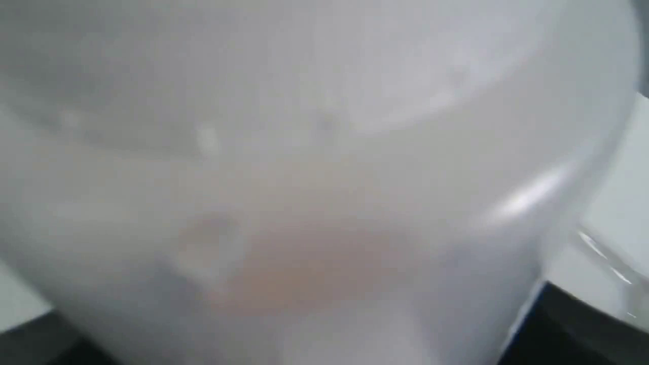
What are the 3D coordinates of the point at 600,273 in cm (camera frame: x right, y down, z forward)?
(19.4, 7.2, 32.2)

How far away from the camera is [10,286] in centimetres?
26.5

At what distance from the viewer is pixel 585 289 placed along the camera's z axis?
1.034 feet

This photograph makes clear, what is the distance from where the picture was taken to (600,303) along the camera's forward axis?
310 millimetres

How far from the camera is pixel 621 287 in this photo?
1.041 feet

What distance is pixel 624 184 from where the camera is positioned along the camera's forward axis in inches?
14.49

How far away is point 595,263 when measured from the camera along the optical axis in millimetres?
325

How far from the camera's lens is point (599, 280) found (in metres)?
0.32

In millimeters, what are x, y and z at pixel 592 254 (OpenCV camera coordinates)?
(192, 60, 328)

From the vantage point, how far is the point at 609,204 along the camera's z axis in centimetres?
35.6

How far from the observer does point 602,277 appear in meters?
0.32
